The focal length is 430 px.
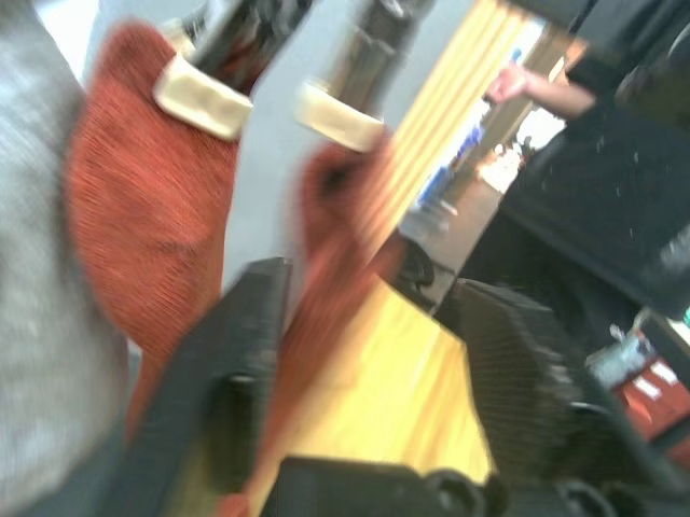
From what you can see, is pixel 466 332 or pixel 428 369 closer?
pixel 466 332

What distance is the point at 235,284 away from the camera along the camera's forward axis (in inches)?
3.33

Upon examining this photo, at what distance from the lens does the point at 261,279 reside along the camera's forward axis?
0.087 metres

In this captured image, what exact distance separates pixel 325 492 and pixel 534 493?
0.99 inches

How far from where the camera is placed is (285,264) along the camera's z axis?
0.097 metres

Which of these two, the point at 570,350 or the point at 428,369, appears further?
the point at 428,369

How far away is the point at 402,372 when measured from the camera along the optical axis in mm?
483

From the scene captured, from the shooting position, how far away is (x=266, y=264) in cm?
9.3

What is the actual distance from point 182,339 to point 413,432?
0.401 meters

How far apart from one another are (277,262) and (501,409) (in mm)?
54

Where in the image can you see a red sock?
[335,238]

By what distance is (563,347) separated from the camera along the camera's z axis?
2.85 inches

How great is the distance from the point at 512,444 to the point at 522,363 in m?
0.014

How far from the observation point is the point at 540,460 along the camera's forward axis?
0.066 m

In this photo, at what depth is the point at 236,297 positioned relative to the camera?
80 mm

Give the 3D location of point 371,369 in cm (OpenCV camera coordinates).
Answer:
(2.8, 12.6, 46.5)

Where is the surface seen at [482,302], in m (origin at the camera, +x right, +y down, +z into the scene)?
(0.030, 0.011, 0.094)

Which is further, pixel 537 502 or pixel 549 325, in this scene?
pixel 549 325
